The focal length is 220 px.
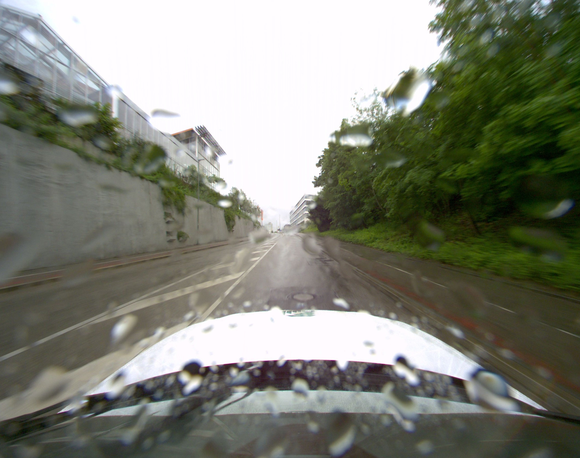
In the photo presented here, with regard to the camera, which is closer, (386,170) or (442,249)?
(442,249)

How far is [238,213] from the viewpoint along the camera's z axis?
38.6 meters

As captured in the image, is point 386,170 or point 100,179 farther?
point 100,179

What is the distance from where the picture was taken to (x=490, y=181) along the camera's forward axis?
7.30m

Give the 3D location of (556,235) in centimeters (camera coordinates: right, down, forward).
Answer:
(658, 19, 545)

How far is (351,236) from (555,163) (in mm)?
14499

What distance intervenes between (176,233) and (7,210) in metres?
9.93

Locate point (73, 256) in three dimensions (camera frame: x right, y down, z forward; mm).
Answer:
(-9628, 1241, 9481)

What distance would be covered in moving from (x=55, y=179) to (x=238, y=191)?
37102 mm

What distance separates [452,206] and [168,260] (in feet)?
59.4

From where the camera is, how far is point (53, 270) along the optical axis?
8.25 metres

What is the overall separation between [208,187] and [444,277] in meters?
27.0

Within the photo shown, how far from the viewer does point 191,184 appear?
23437 mm

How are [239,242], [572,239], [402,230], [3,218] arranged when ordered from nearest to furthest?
[572,239], [3,218], [402,230], [239,242]

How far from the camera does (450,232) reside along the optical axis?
10453 mm

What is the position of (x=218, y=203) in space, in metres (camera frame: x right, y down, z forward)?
(-10.31, -3.26, 29.63)

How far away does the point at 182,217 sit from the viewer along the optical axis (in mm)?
18587

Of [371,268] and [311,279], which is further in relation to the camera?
[371,268]

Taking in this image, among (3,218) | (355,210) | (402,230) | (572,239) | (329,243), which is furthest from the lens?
(355,210)

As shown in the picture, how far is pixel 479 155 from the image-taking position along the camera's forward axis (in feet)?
21.0

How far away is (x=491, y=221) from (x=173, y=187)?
2098 cm

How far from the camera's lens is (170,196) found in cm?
1684

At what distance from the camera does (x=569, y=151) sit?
413 centimetres
